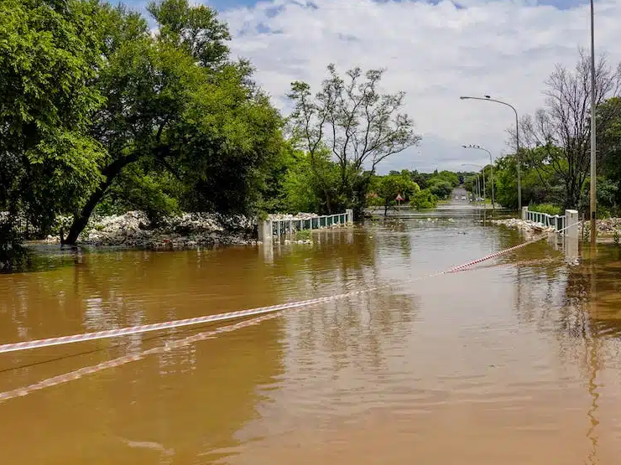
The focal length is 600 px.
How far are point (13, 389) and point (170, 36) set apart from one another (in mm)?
31121

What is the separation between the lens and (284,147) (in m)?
33.7

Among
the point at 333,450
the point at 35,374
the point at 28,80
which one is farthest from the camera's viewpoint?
the point at 28,80

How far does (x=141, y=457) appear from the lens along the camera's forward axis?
4625 mm

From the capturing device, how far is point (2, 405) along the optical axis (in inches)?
232

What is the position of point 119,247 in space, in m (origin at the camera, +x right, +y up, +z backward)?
(-8.44, -0.67, -27.10)

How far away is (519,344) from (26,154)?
14.9 m

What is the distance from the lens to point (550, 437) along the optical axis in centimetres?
467

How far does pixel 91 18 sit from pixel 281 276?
13552mm

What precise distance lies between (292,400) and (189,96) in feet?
69.4

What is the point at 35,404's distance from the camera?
19.4 ft

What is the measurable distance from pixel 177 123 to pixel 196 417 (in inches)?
838

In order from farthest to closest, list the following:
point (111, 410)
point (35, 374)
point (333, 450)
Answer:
point (35, 374), point (111, 410), point (333, 450)

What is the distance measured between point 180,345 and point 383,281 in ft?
22.3

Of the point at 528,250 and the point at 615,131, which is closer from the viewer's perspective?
the point at 528,250

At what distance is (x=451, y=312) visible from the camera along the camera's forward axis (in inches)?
387

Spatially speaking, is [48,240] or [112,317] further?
[48,240]

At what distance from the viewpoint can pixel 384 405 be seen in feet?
18.2

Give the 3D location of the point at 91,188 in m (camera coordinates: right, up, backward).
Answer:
(-6.83, 1.36, -19.10)

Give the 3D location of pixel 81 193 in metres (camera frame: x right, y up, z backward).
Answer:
(-7.05, 1.22, -18.91)

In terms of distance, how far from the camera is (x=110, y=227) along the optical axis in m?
32.6

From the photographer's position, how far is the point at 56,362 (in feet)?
24.3

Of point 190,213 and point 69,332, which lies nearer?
point 69,332
